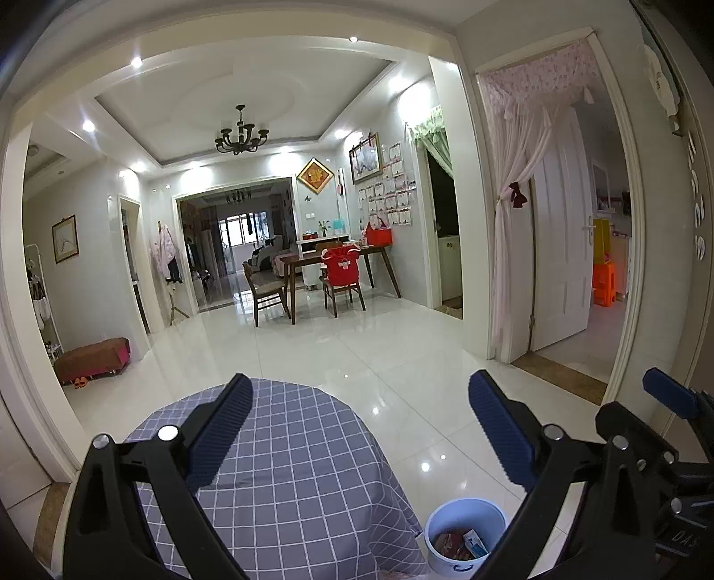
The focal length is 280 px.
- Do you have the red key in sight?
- No.
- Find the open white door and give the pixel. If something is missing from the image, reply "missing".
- x=560, y=250
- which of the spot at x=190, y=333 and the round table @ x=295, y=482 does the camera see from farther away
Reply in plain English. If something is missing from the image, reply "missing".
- Ranking the spot at x=190, y=333 and the round table @ x=295, y=482 by depth, the farther comes out as the spot at x=190, y=333.
